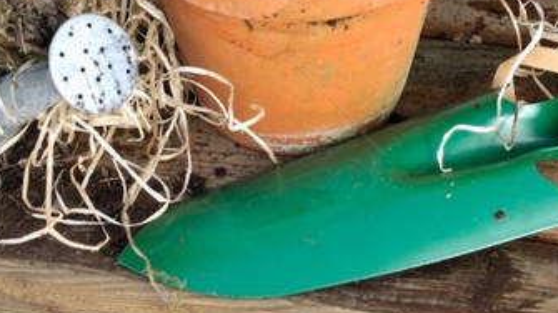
Q: What's the distance from my viewpoint to the terracotta flower pot at (307, 34) in centimeters?
A: 91.1
